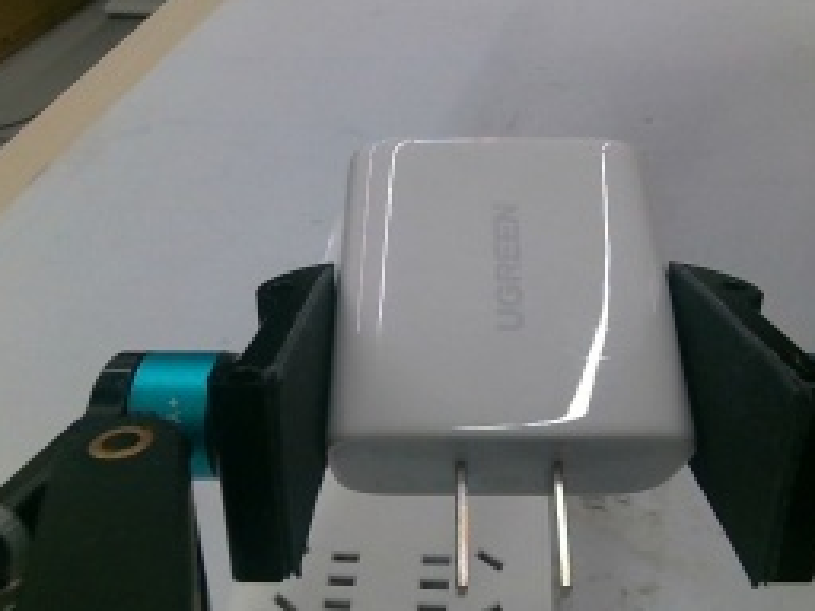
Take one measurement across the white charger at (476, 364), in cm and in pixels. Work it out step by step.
Actual size ≈ 4.6 cm
Endpoints: (335, 364), (679, 364)
Size in the image = 679 − 335 = 344 px
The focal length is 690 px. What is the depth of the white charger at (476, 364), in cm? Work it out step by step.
Distance = focal length × actual size / size in the image = 690 × 4.6 / 344 = 9.2 cm
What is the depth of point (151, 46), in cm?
51.9
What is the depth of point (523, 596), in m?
0.175
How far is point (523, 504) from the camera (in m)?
0.191
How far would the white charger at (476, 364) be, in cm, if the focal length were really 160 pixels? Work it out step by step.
Distance = focal length × actual size / size in the image = 160 × 4.6 / 344 = 2.1 cm
